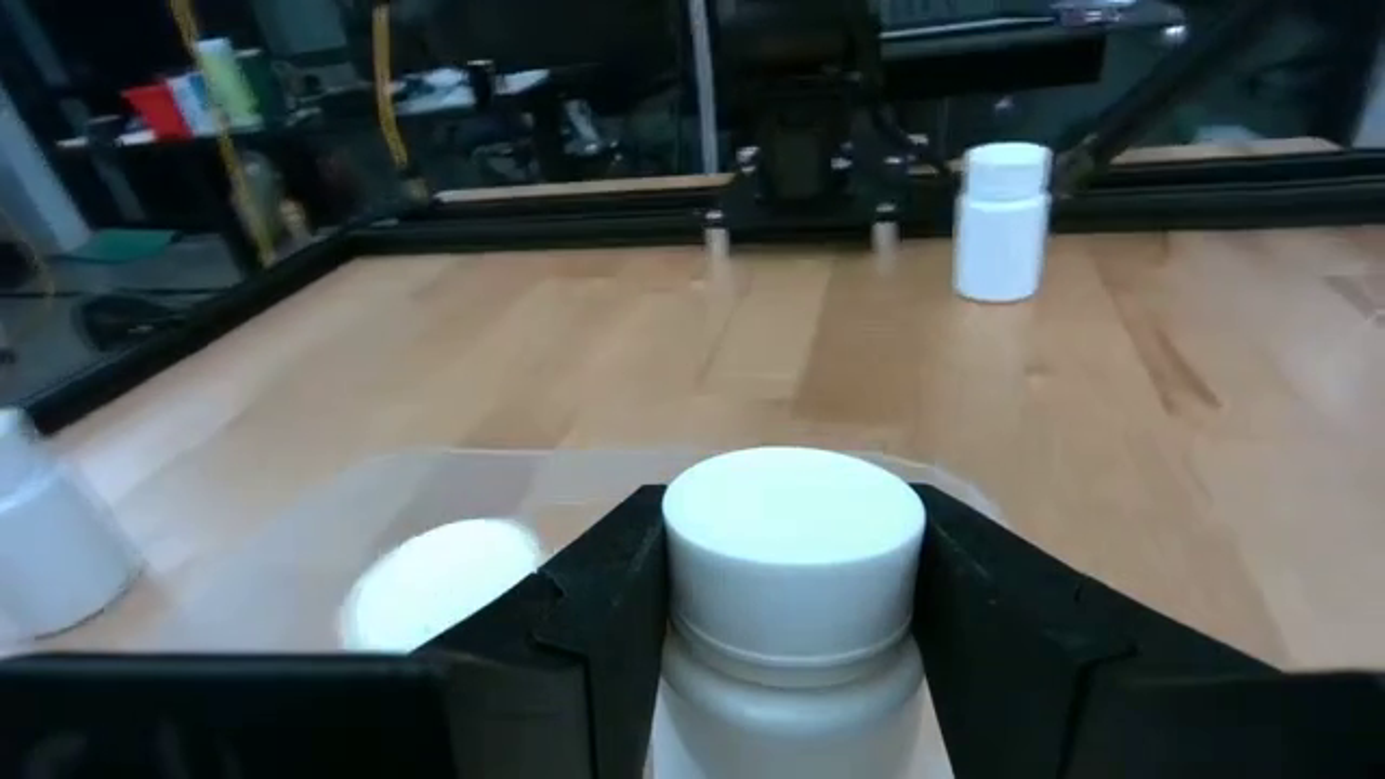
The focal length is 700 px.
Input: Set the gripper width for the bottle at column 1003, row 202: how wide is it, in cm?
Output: roughly 4.3 cm
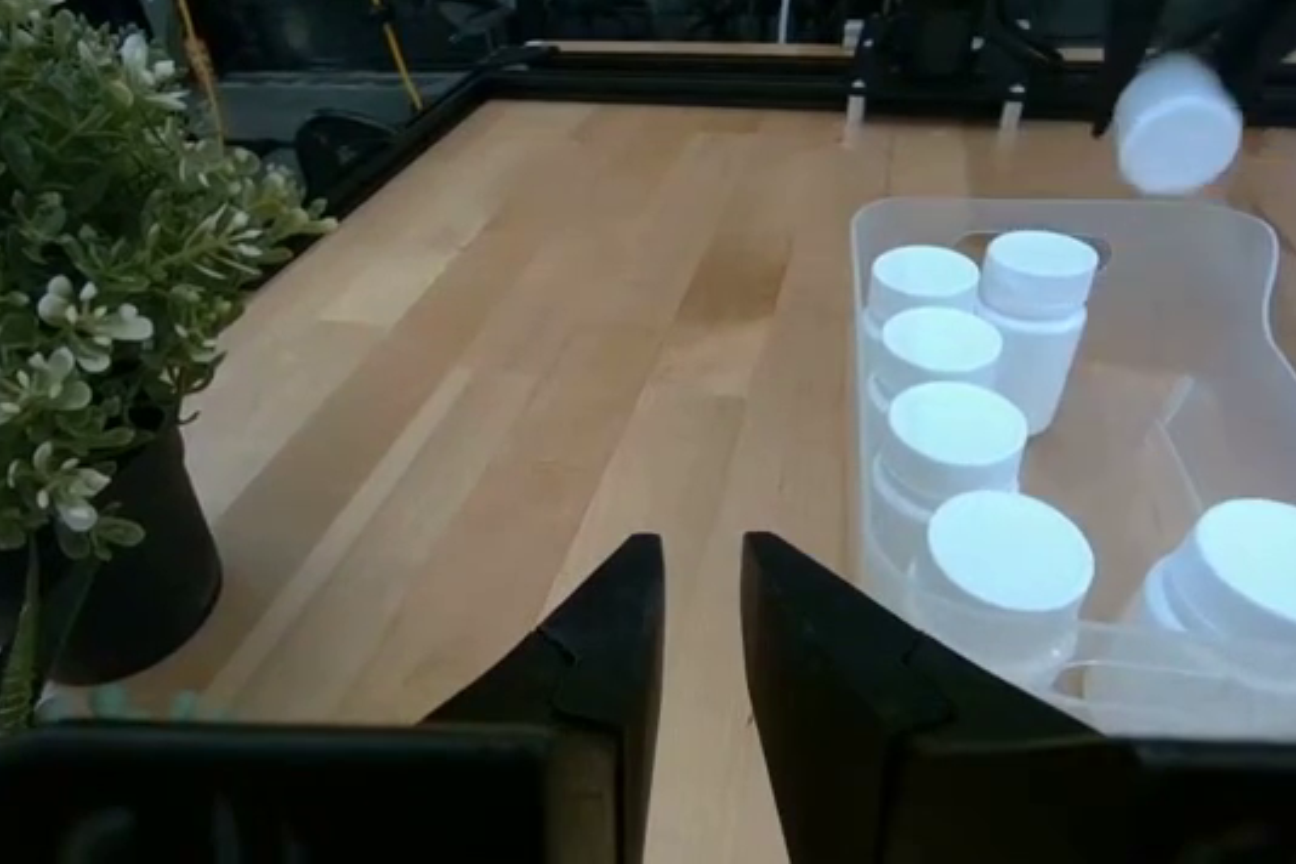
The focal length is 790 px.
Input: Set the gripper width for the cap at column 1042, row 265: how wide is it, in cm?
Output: roughly 3.6 cm
